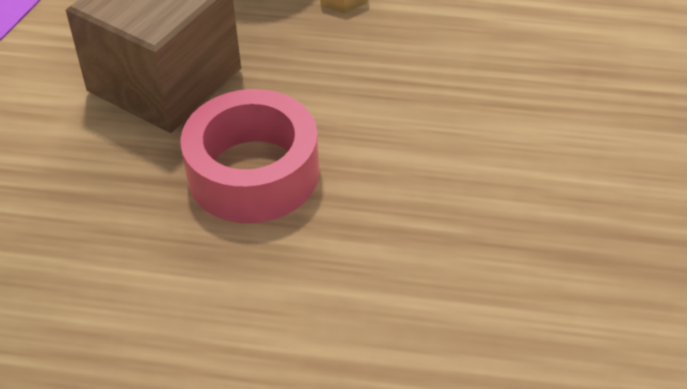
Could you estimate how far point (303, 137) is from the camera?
1.313ft

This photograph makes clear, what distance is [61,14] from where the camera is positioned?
1.568ft

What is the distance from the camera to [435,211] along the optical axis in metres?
0.401

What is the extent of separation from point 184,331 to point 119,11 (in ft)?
0.392

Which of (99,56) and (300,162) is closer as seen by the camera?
(300,162)

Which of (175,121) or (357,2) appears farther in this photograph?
(357,2)

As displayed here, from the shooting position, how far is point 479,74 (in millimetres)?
447

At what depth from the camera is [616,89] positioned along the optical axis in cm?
44.0

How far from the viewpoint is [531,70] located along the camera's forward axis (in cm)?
44.8

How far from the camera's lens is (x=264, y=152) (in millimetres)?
422

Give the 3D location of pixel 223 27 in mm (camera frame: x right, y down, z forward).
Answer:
(-44, -62, 428)

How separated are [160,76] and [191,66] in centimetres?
1.8

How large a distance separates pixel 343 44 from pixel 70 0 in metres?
0.118

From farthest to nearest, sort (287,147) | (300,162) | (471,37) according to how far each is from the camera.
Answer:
(471,37) > (287,147) > (300,162)

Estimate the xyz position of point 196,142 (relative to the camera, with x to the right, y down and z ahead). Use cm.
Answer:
(-5.1, -1.8, 40.0)

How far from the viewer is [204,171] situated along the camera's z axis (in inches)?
15.38

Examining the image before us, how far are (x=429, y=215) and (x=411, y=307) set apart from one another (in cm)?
4.0

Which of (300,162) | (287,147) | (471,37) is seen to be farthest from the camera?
(471,37)

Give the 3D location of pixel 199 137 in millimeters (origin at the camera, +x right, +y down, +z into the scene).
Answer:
(-50, -20, 401)

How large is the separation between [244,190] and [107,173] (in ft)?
0.197

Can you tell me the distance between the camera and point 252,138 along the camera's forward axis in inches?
16.74

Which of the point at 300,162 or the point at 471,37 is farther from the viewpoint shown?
the point at 471,37

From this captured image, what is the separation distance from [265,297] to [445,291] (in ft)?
0.193
